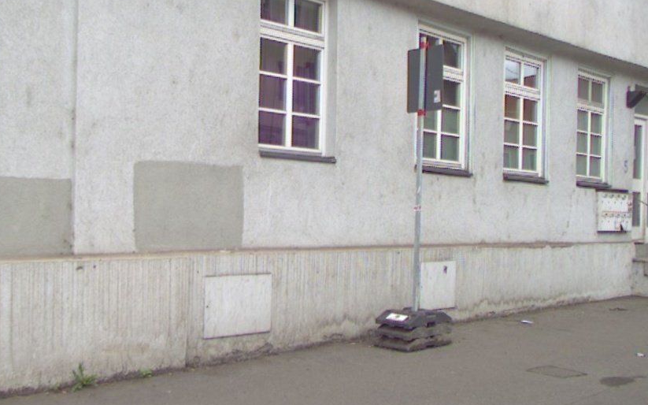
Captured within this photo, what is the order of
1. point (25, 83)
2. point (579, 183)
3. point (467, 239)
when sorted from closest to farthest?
point (25, 83), point (467, 239), point (579, 183)

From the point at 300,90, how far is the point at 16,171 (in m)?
3.55

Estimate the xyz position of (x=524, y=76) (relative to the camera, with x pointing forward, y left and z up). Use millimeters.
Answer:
(11255, -2666, 1644)

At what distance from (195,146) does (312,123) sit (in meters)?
1.94

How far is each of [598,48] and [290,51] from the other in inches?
242

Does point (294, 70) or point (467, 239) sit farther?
point (467, 239)

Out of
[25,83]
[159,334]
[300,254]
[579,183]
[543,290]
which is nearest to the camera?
[25,83]

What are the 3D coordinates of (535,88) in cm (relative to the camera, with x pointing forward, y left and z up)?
(1136, -282, 149)

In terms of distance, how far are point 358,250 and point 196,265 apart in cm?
219

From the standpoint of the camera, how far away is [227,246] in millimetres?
6950

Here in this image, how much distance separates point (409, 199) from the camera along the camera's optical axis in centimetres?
908

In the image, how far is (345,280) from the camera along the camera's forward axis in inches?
318

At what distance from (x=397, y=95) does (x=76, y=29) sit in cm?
408

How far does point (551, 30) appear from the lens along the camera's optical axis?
36.0 ft

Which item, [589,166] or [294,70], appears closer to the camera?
[294,70]

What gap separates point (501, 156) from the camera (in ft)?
34.8

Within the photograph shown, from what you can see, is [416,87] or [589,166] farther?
[589,166]

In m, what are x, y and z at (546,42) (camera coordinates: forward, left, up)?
(11.44, -2.98, 2.11)

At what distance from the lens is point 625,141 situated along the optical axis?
1333 cm

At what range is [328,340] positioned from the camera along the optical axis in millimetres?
7840

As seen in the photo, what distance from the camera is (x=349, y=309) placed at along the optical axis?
8127 millimetres

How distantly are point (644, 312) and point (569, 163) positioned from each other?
221cm

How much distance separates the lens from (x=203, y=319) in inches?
261
